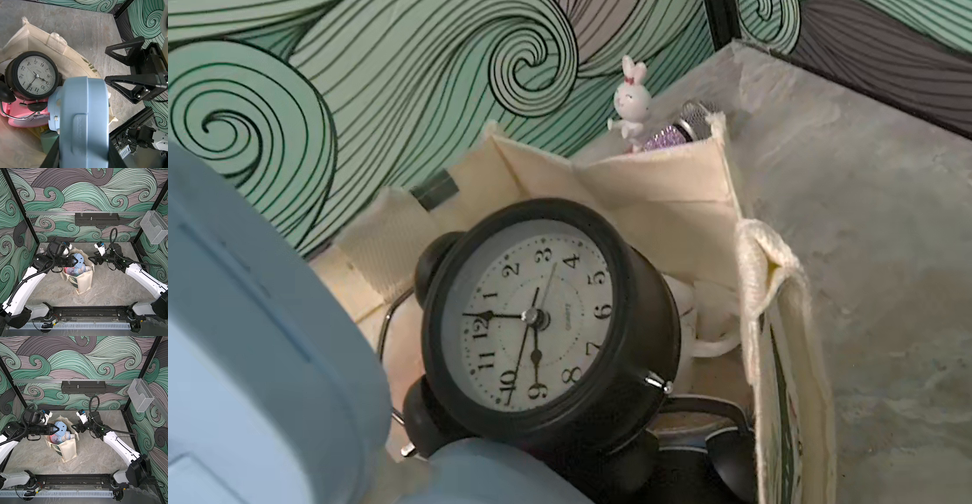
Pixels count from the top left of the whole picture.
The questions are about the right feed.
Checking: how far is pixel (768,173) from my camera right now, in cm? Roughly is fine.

around 59 centimeters

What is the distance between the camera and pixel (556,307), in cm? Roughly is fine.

around 22 centimeters

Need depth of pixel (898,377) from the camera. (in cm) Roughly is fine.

around 39 centimeters

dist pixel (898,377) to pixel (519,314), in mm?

around 312 millimeters

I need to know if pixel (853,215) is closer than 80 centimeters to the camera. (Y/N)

Y

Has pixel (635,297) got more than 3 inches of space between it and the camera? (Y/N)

Y

